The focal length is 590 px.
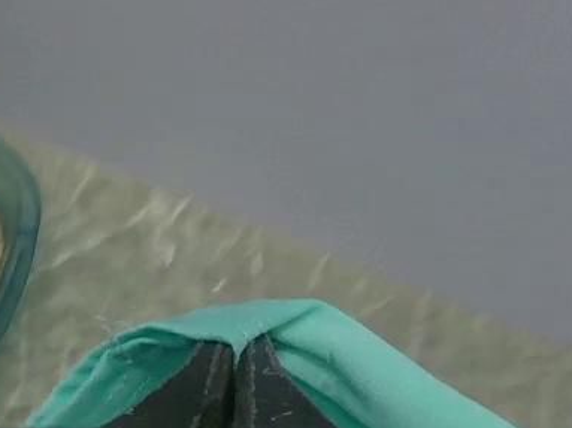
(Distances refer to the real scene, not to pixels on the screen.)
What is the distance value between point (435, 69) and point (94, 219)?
1.123ft

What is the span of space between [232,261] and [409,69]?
10.48 inches

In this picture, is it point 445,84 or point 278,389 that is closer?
point 278,389

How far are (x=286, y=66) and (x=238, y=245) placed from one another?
21.5 centimetres

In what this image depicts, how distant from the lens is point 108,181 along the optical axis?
1.977ft

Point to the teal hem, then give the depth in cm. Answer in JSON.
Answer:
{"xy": [283, 328], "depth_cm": 16.3}

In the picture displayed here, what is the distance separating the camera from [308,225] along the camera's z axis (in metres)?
0.665

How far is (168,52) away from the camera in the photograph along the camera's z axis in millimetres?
502

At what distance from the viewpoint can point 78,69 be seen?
1.710 feet

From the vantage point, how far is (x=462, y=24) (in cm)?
46.1

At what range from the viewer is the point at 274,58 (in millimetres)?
497

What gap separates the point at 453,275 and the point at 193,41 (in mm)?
419

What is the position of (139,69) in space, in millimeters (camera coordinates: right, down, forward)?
(-128, -125, 516)

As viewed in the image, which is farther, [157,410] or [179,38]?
[179,38]

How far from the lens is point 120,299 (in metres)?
0.539

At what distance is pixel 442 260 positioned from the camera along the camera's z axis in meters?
0.695

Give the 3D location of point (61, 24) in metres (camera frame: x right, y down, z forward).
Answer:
(-0.185, -0.156, 0.488)
